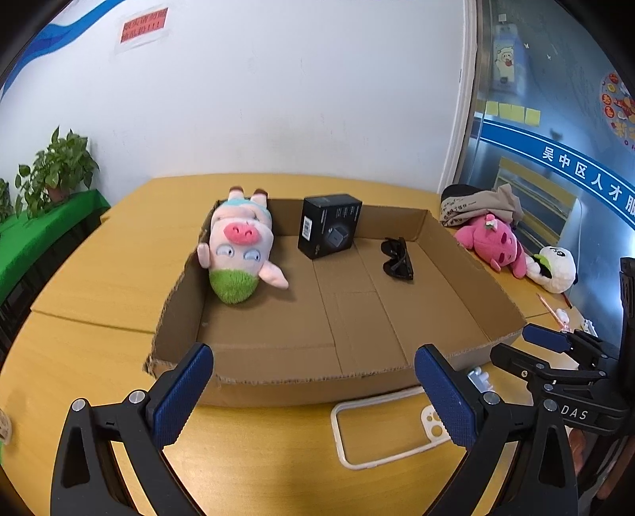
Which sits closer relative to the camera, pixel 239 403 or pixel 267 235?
pixel 239 403

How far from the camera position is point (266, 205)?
1.424ft

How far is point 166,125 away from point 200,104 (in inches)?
6.95

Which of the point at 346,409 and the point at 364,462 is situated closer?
the point at 364,462

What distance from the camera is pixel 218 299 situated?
1.045 ft

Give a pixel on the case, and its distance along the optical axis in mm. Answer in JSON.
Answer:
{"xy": [377, 433], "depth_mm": 202}

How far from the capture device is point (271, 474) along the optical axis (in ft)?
0.529

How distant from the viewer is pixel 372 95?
28.78 inches

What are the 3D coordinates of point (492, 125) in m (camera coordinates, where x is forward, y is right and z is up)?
(0.702, 0.788, 0.653)

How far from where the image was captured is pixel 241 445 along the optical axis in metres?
0.181

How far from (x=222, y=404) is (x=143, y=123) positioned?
1.104 meters

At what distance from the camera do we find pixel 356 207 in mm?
412

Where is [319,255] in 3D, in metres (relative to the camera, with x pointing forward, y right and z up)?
(0.425, 0.010, 0.032)

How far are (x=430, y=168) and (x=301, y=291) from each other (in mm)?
947

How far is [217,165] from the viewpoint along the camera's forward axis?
34.09 inches

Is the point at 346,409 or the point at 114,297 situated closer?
the point at 346,409

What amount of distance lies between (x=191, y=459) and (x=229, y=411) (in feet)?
0.227

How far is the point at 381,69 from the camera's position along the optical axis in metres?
0.659
